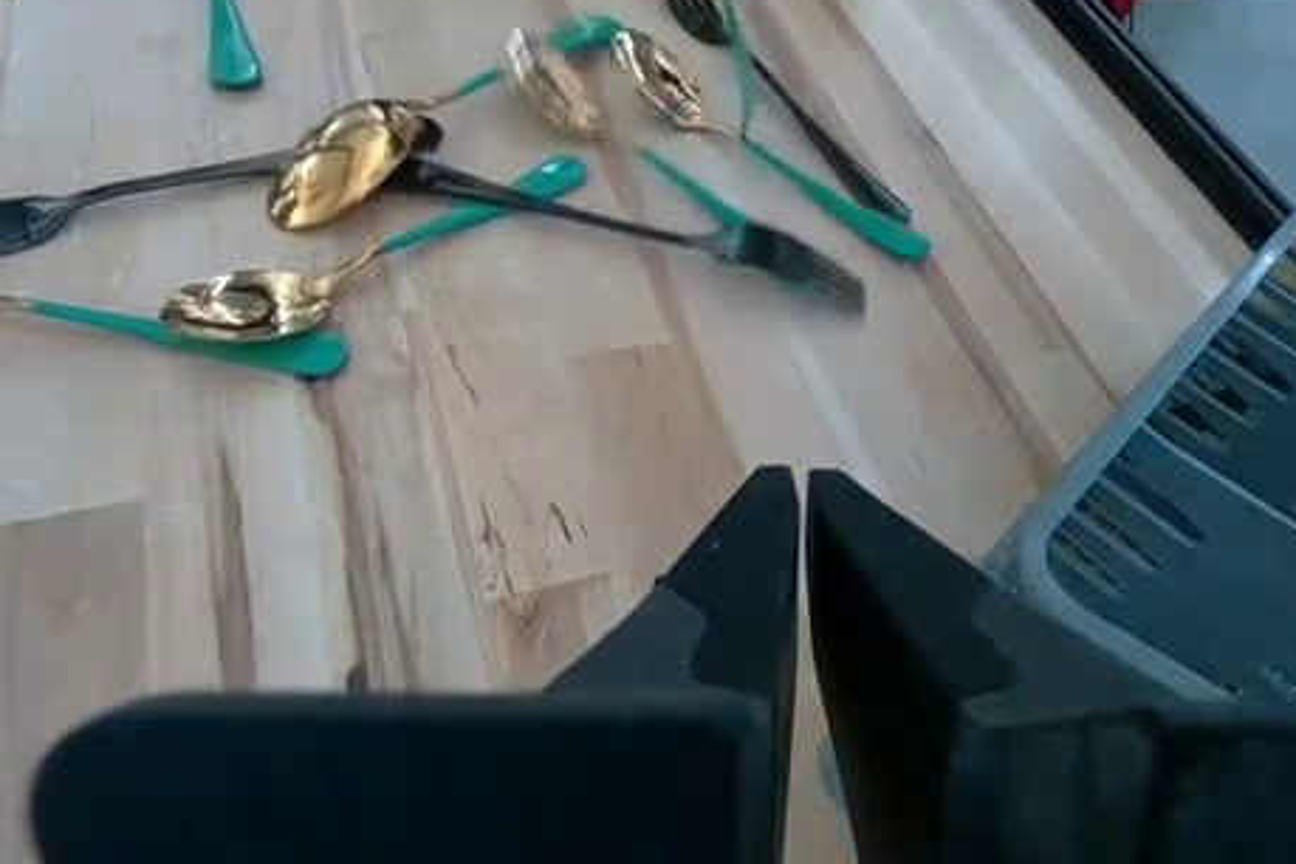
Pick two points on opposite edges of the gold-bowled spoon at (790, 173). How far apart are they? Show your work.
Actual size: about 17.6 cm
Opposite edges: (612, 44), (907, 258)
Size in the image = sqrt((907 - 612)^2 + (258 - 44)^2) = 364 px
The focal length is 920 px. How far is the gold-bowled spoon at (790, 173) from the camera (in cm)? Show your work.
Depth = focal length * actual size / size in the image = 920 * 17.6 / 364 = 44.5 cm
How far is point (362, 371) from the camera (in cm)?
30.9
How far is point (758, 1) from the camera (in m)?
0.508
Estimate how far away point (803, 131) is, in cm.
44.6
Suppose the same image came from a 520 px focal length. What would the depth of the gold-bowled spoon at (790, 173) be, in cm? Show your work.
Depth = focal length * actual size / size in the image = 520 * 17.6 / 364 = 25.1 cm
